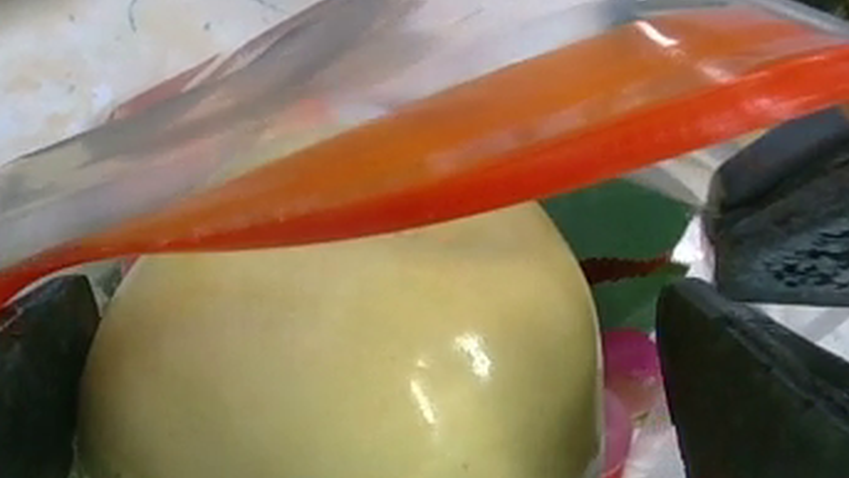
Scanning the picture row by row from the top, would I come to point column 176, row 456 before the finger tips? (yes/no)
no
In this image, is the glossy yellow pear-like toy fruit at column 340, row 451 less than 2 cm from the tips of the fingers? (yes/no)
no
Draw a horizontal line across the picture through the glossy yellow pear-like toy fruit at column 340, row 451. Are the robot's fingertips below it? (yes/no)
no
